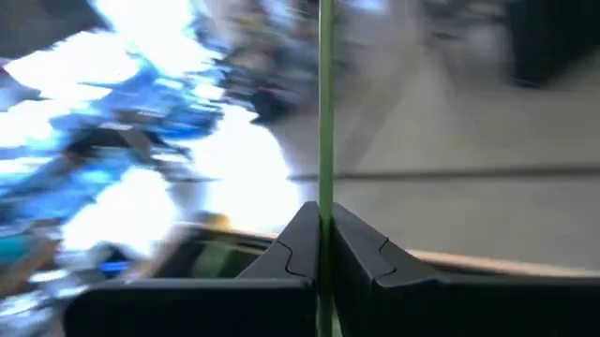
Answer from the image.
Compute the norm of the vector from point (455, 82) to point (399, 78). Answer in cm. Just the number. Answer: 70
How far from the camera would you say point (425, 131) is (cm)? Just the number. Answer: 229
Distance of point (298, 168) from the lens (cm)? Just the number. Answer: 267
